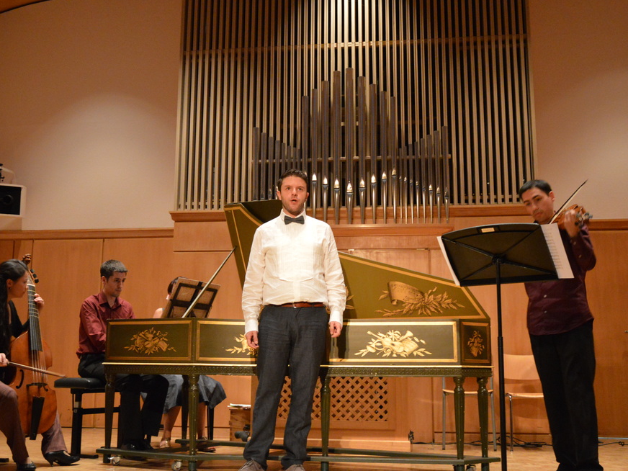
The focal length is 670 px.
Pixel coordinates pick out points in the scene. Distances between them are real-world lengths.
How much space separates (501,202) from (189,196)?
2970 mm

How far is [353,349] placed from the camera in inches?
148

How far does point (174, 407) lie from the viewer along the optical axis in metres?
4.88

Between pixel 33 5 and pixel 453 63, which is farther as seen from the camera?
pixel 33 5

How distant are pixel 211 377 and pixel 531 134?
3677mm

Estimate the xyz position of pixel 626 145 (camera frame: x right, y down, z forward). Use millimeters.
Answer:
(3086, -885, 6673)

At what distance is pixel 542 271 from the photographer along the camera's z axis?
113 inches

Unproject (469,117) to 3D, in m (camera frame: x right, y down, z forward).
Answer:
(1.48, -1.12, 6.42)

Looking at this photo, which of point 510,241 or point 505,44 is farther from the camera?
point 505,44

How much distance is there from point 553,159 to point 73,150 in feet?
17.0

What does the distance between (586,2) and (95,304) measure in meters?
5.70

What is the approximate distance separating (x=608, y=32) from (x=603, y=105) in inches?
30.3

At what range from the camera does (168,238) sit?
6985mm

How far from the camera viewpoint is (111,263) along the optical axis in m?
4.50

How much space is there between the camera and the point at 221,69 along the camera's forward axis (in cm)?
686

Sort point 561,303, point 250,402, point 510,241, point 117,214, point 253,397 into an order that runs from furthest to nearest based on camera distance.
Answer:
1. point 117,214
2. point 250,402
3. point 253,397
4. point 561,303
5. point 510,241

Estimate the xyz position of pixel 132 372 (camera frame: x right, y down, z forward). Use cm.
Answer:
(-106, 80, 386)

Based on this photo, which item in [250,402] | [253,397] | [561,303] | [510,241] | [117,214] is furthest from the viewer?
[117,214]

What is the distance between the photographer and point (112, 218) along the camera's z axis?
7312 mm

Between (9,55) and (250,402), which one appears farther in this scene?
(9,55)

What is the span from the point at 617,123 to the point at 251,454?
5.20 metres

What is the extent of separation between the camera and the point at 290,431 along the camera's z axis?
11.4ft

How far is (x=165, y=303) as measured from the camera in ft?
22.1
